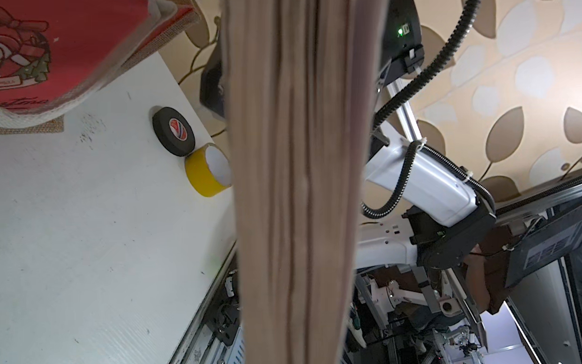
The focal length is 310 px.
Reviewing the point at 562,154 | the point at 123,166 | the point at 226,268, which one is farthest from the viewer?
the point at 562,154

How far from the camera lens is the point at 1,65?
26.9cm

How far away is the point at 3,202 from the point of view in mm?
315

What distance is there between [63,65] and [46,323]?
0.775 feet

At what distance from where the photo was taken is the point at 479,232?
1.368 feet

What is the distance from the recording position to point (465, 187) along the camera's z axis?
1.330 feet

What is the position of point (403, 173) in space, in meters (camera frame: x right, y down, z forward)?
(0.130, -0.007, 0.359)

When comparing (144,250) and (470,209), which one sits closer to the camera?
(470,209)

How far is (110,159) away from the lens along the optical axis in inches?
18.08

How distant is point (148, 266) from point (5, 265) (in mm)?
163

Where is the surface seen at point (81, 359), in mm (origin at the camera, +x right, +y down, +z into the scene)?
(-221, 175, 309)

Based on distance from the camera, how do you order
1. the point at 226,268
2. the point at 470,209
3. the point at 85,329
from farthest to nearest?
the point at 226,268
the point at 470,209
the point at 85,329

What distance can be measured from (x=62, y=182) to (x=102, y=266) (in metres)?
0.10

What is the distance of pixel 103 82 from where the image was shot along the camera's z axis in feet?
0.97

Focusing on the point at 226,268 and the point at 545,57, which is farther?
the point at 545,57

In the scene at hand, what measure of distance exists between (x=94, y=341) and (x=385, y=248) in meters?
0.40

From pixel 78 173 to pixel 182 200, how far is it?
0.584ft

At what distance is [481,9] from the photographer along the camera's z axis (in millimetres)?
625

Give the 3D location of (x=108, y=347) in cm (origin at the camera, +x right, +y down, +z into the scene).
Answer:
(-20.9, 17.8, 33.7)

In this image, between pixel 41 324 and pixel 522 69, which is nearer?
pixel 41 324

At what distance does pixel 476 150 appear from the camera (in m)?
0.71

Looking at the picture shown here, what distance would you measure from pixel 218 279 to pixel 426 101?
557mm

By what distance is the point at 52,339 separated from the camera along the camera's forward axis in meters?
0.29
